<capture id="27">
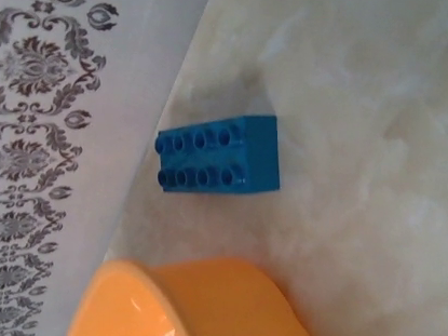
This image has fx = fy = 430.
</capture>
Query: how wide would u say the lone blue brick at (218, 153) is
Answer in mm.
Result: 31
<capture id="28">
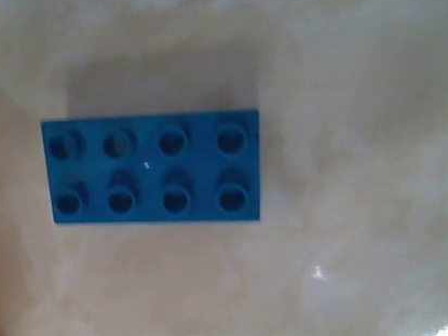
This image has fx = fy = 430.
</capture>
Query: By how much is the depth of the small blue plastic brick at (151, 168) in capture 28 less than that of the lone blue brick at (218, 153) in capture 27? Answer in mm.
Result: 62
